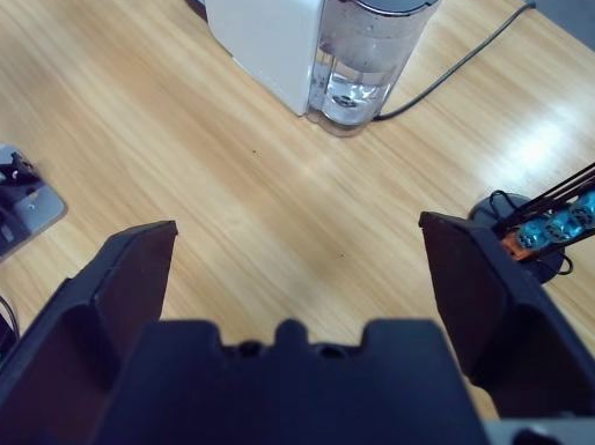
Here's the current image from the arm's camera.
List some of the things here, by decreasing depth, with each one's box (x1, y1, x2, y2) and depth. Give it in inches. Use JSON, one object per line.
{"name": "blue coffee capsule", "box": [515, 216, 551, 251], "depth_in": 12.7}
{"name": "blue coffee capsule", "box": [545, 209, 585, 244], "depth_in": 11.4}

